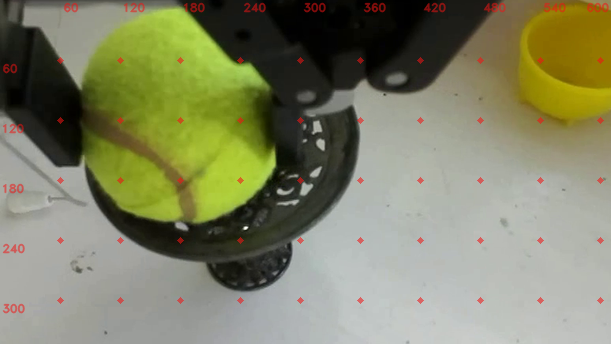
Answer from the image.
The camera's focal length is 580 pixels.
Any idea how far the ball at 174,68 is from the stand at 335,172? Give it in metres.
0.065 metres
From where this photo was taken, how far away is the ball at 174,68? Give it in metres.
0.152 metres
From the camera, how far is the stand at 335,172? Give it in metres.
0.190 metres
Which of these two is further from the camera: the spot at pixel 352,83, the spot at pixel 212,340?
the spot at pixel 212,340
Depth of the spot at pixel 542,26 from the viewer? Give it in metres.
0.306 metres
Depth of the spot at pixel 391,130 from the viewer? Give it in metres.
0.308 metres
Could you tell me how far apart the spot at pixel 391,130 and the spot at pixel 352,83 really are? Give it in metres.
0.181 metres
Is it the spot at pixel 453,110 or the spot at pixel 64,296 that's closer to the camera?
the spot at pixel 64,296
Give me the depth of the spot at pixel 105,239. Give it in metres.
0.273 metres
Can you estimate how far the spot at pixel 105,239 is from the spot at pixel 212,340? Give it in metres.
0.075 metres
